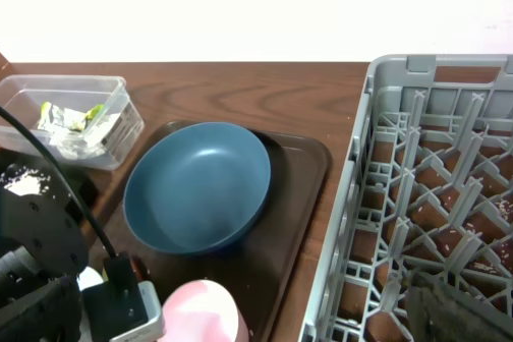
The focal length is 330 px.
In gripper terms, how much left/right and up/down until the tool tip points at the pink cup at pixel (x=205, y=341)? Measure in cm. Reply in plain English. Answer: The offset is 2.8cm left and 16.9cm down.
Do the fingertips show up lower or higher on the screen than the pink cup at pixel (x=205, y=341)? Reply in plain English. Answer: The fingertips are higher in the image.
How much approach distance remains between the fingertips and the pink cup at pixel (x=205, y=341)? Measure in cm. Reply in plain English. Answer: Approximately 12.7cm.
